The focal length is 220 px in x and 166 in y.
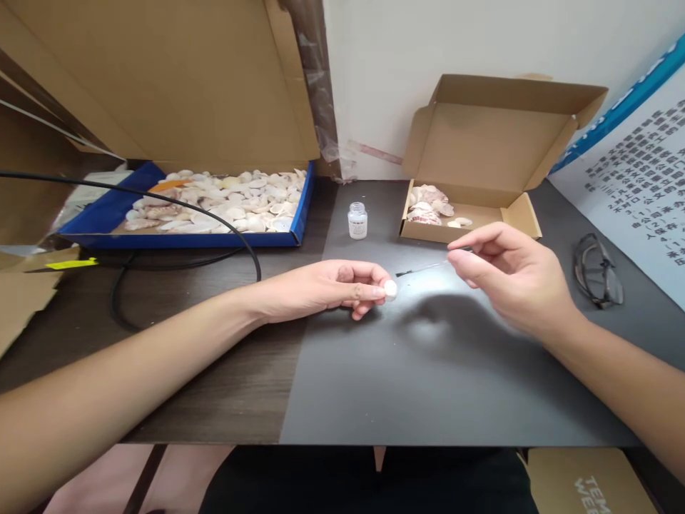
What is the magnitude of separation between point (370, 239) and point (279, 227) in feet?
0.408

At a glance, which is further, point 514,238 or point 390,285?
point 390,285

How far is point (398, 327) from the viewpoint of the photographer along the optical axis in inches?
8.88

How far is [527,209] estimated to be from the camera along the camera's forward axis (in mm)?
280

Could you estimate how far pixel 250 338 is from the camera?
24.0 centimetres

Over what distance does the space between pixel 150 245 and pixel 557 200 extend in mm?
642

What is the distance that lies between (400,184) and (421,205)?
0.367 feet

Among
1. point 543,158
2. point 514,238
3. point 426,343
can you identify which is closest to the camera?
point 514,238

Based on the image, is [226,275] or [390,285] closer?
[390,285]

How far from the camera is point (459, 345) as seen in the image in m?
0.213

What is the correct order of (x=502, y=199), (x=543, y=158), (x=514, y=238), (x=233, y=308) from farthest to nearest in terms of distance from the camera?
1. (x=502, y=199)
2. (x=543, y=158)
3. (x=233, y=308)
4. (x=514, y=238)

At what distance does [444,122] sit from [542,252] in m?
0.259

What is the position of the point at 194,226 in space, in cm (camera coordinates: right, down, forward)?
(-19.3, -5.3, 32.9)

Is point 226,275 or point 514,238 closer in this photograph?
point 514,238

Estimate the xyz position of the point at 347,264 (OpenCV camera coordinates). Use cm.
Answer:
(0.6, 1.0, 21.3)

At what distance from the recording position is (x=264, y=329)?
0.796 ft

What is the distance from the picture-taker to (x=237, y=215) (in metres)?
0.341

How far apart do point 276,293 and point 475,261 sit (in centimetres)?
15.3

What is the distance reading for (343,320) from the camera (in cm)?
23.7

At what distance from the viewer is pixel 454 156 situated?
11.60 inches

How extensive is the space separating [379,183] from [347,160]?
0.076 meters

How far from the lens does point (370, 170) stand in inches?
14.94

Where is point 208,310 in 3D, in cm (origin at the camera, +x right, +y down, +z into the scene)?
(-10.2, 5.4, 19.3)
